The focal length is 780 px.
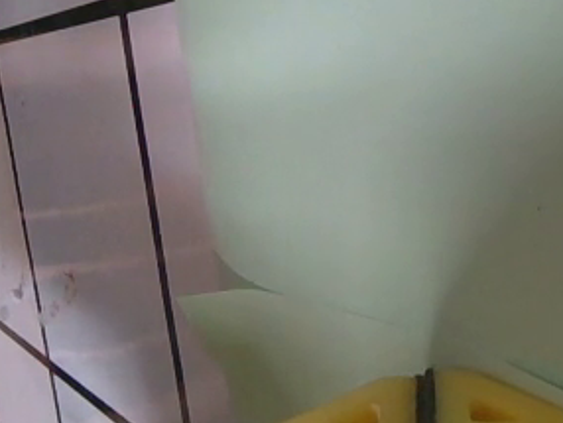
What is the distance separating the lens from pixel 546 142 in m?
0.074

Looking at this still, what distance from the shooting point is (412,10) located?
0.086 m

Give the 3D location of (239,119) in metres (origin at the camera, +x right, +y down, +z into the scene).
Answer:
(-0.006, -0.015, 0.124)

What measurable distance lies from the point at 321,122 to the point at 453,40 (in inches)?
1.10

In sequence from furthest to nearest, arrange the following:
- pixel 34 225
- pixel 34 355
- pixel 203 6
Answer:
pixel 34 355 > pixel 34 225 > pixel 203 6

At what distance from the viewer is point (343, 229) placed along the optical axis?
0.350 feet

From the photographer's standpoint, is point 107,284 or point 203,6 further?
point 107,284

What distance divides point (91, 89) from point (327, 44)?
0.299 feet

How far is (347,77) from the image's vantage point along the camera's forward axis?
0.323 ft

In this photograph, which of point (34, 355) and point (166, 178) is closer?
point (166, 178)

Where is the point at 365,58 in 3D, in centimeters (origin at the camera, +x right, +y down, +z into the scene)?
(1.0, -1.9, 9.4)

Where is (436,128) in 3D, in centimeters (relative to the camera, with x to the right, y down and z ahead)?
(1.8, -0.9, 8.7)

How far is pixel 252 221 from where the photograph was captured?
128mm

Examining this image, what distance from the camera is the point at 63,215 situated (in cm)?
21.5

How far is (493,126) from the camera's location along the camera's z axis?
0.079 m

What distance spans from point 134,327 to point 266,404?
5.8 centimetres

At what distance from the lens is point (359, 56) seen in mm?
95

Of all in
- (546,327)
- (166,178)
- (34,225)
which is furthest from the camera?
(34,225)

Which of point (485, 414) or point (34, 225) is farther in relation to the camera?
point (34, 225)

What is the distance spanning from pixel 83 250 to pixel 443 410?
143 millimetres

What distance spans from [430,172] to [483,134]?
0.010 meters

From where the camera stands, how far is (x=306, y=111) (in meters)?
0.108
